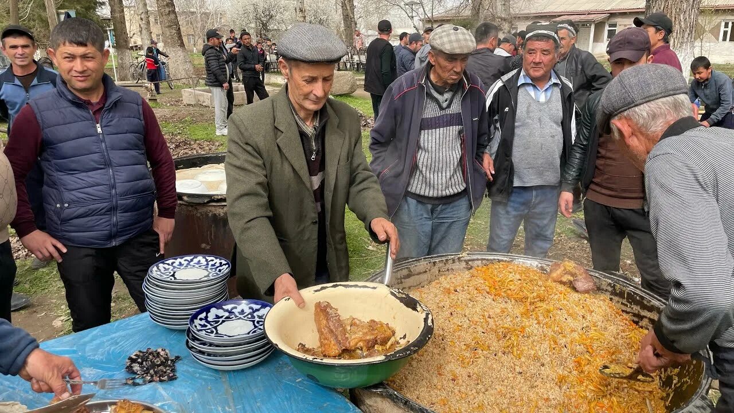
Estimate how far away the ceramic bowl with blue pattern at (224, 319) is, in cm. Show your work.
Endpoints: (188, 324), (264, 321)
True span ≈ 31.6 cm
Apparent span = √((264 - 188)² + (324 - 321)²) = 76 px
Focal length ≈ 470 px
Distance from the camera = focal length · true span / apparent span = 470 · 31.6 / 76 = 195.4 cm
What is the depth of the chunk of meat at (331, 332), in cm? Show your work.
Endpoints: (324, 301), (336, 357)
True span ≈ 22.7 cm
Apparent span = √((336 - 324)² + (357 - 301)²) = 57 px
Distance from the camera = focal length · true span / apparent span = 470 · 22.7 / 57 = 187.2 cm
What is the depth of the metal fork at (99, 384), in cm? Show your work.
Endpoints: (67, 383), (127, 383)
True span ≈ 22.3 cm
Apparent span = 127 - 67 = 60 px
Distance from the camera = focal length · true span / apparent span = 470 · 22.3 / 60 = 174.7 cm
